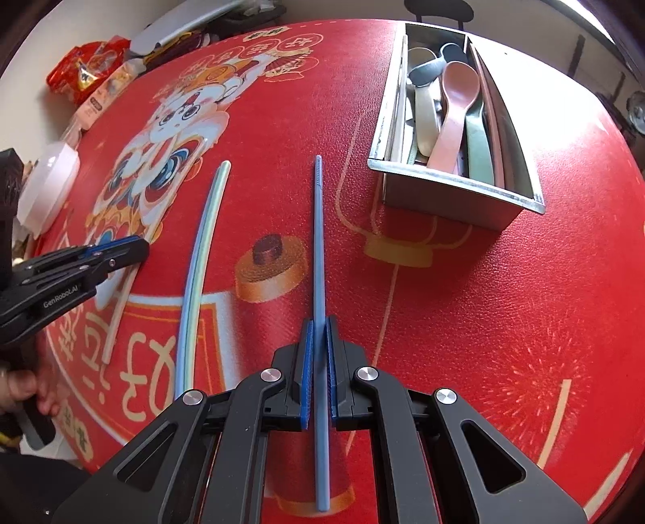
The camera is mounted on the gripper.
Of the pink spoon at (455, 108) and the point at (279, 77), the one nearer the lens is the pink spoon at (455, 108).
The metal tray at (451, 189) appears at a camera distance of 106mm.
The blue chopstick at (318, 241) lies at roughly 142mm from the camera.
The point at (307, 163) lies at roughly 166mm from the camera.
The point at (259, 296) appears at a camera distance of 141mm.
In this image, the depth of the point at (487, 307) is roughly 113mm.
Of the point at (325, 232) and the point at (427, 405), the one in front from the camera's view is the point at (427, 405).
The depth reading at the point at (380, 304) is 126mm.
